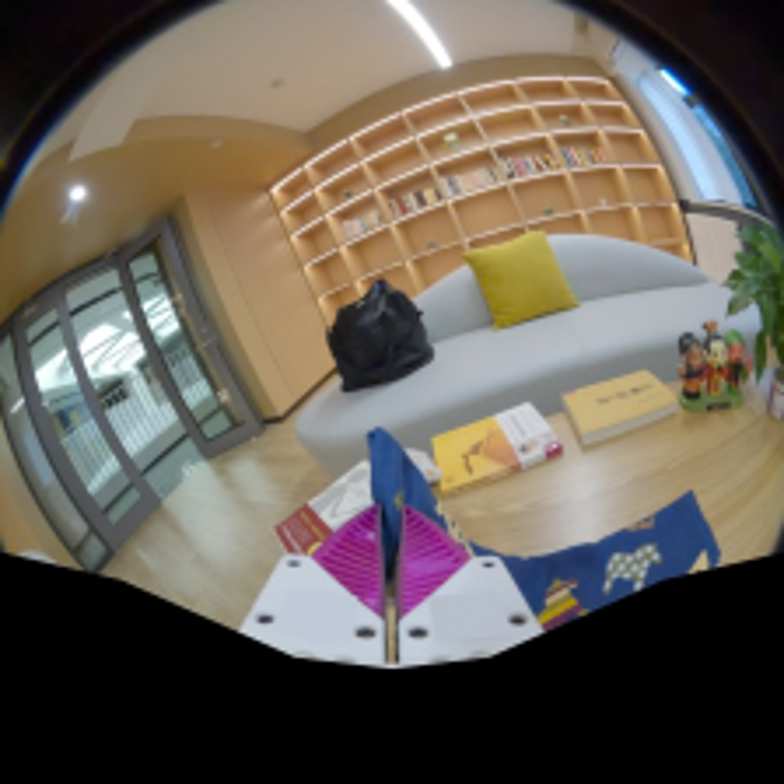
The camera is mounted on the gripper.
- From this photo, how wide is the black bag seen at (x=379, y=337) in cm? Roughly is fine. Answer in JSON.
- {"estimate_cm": 32}
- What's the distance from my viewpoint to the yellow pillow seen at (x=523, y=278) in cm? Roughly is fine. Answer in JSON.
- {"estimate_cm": 115}
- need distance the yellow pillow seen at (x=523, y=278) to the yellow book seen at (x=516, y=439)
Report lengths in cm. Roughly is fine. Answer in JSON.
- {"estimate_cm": 95}
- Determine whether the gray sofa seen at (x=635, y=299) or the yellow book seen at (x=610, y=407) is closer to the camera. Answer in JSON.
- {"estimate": "yellow book"}
